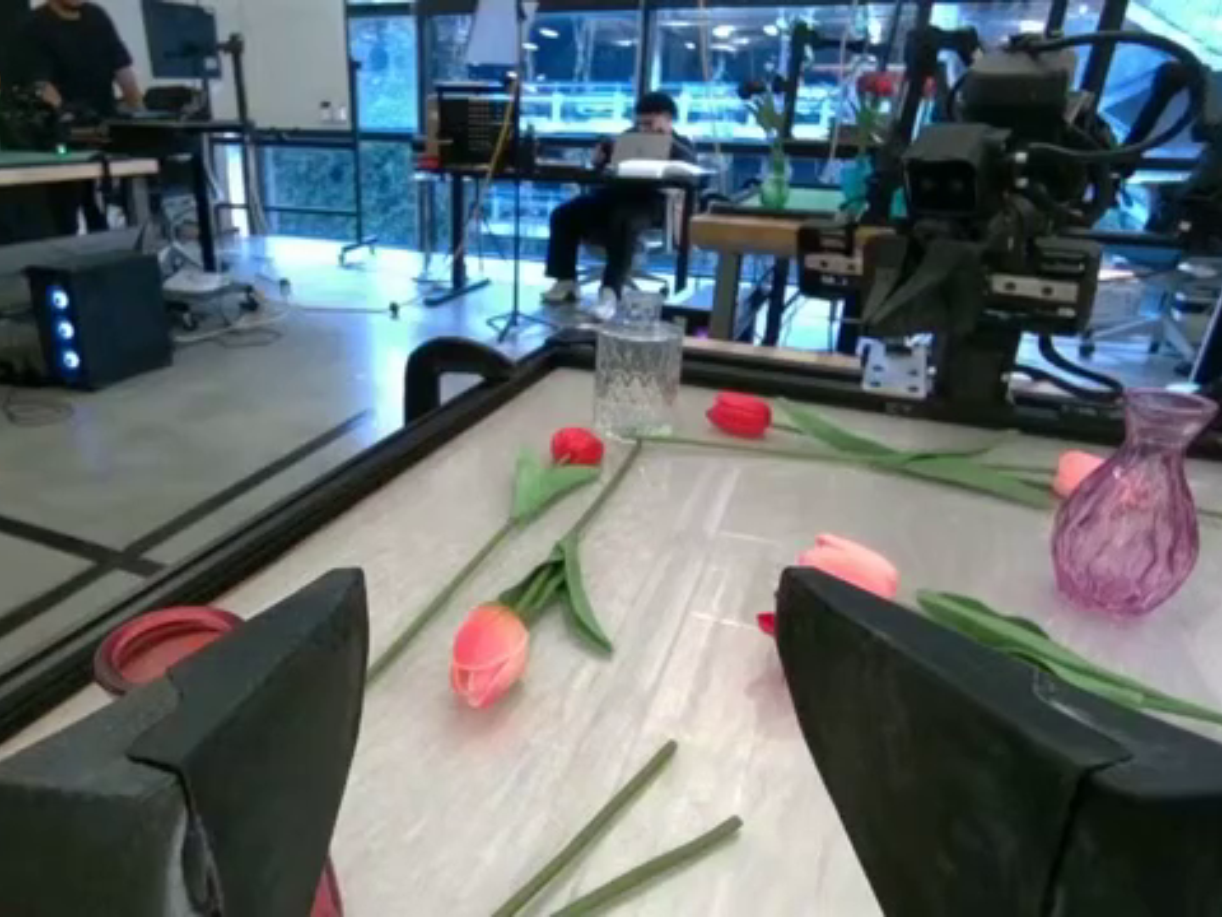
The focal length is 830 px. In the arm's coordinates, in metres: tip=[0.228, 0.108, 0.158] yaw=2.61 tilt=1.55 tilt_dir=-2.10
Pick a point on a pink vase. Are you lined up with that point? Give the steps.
Pink vase: pixel (1126, 523)
Going straight down, the gripper lands: below the image
Offset right in the image: about 0.300 m
Offset up in the image: about 0.268 m
Image right, in the arm's axes = (cos(yaw), sin(yaw)) = (cos(2.61), sin(2.61)) = (-0.862, 0.507)
Image up, in the arm's axes = (-sin(yaw), cos(yaw)) = (-0.507, -0.862)
Move = offset right * image right + offset up * image up = 0.300 * (-0.862, 0.507) + 0.268 * (-0.507, -0.862) = (-0.394, -0.079) m
New position = tip + move = (0.228, 0.108) + (-0.394, -0.079) = (-0.166, 0.029) m
Length of the move = sqrt((-0.394)^2 + (-0.079)^2) = 0.402 m
Lined up (within 0.02 m)? 0.402 >= 0.02, so no
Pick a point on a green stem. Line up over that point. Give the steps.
Green stem: pixel (655, 765)
Going straight down, the gripper lands: below the image
Offset right in the image: about 0.053 m
Offset up in the image: about 0.158 m
Image right, in the arm's axes = (cos(yaw), sin(yaw)) = (cos(2.61), sin(2.61)) = (-0.862, 0.507)
Image up, in the arm's axes = (-sin(yaw), cos(yaw)) = (-0.507, -0.862)
Move = offset right * image right + offset up * image up = 0.053 * (-0.862, 0.507) + 0.158 * (-0.507, -0.862) = (-0.126, -0.109) m
New position = tip + move = (0.228, 0.108) + (-0.126, -0.109) = (0.102, -0.001) m
Length of the move = sqrt((-0.126)^2 + (-0.109)^2) = 0.167 m
Already lined up (within 0.02 m)? 0.167 >= 0.02, so no
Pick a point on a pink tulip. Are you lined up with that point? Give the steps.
Pink tulip: pixel (492, 638)
Going straight down, the gripper lands: below the image
Offset right in the image: about -0.010 m
Offset up in the image: about 0.200 m
Image right, in the arm's axes = (cos(yaw), sin(yaw)) = (cos(2.61), sin(2.61)) = (-0.862, 0.507)
Image up, in the arm's axes = (-sin(yaw), cos(yaw)) = (-0.507, -0.862)
Move = offset right * image right + offset up * image up = -0.010 * (-0.862, 0.507) + 0.200 * (-0.507, -0.862) = (-0.093, -0.177) m
New position = tip + move = (0.228, 0.108) + (-0.093, -0.177) = (0.135, -0.069) m
Length of the move = sqrt((-0.093)^2 + (-0.177)^2) = 0.200 m
Lined up (within 0.02 m)? 0.200 >= 0.02, so no
